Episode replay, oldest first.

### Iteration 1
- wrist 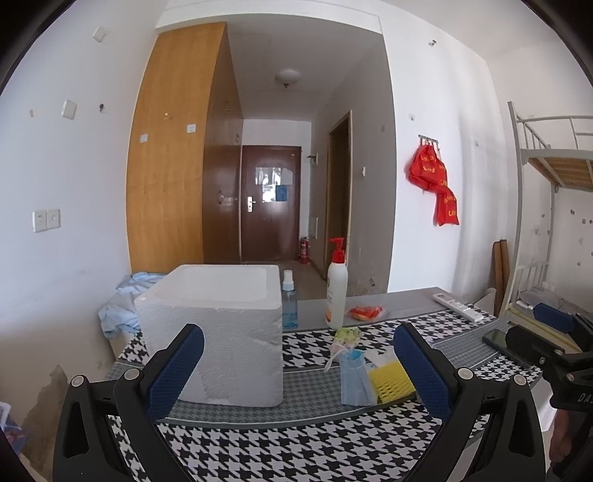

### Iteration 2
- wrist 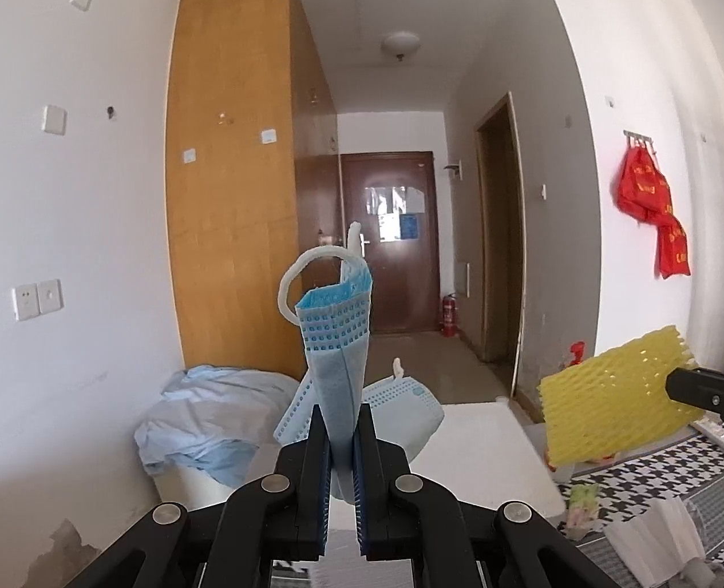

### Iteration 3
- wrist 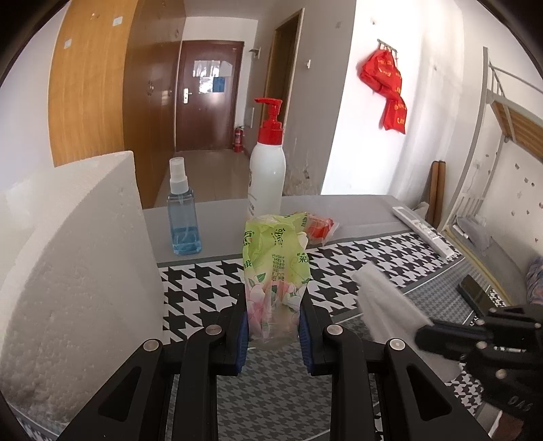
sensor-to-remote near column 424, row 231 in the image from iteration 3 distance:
38 centimetres
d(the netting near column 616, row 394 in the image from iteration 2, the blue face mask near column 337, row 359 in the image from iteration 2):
19 centimetres
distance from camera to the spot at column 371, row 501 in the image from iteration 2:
7 centimetres
